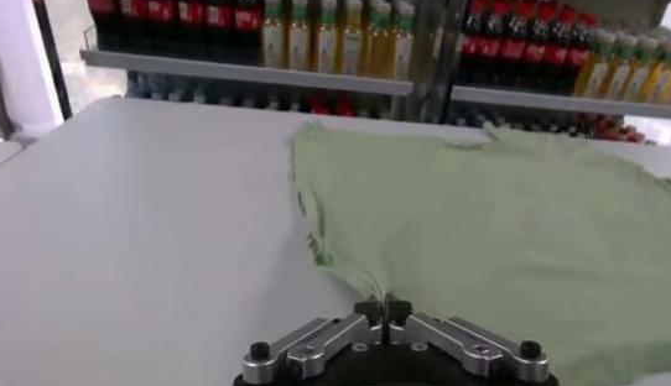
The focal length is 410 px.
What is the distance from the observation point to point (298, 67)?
114.2 centimetres

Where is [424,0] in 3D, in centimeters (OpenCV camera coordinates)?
(23.8, -51.5, 108.9)

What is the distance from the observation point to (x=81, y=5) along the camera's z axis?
4.995 feet

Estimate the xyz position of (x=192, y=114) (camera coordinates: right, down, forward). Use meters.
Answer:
(-0.215, -0.118, 0.630)

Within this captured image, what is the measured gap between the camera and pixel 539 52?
115.8cm

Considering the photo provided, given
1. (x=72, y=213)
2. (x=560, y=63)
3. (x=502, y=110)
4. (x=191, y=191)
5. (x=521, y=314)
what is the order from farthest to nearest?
(x=502, y=110)
(x=560, y=63)
(x=191, y=191)
(x=72, y=213)
(x=521, y=314)

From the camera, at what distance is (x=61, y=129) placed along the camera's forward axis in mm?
544

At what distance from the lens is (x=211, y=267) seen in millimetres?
354

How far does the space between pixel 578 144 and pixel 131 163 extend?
2.291 feet

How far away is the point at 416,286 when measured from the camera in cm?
34.9

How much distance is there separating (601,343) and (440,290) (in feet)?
0.432

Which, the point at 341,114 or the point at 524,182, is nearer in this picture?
the point at 524,182

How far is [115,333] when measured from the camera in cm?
28.9

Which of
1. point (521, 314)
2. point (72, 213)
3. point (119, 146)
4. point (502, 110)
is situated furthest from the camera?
point (502, 110)

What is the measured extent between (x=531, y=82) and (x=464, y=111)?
24.8cm

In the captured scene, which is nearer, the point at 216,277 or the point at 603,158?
the point at 216,277

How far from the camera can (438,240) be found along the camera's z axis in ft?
1.352

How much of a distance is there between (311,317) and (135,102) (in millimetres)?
497

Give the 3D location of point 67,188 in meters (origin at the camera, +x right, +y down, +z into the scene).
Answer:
(-0.276, -0.004, 0.433)

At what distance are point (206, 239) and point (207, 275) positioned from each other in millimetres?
49

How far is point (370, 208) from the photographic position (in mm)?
447

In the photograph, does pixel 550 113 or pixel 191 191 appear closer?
pixel 191 191

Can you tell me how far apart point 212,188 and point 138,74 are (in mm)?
1114
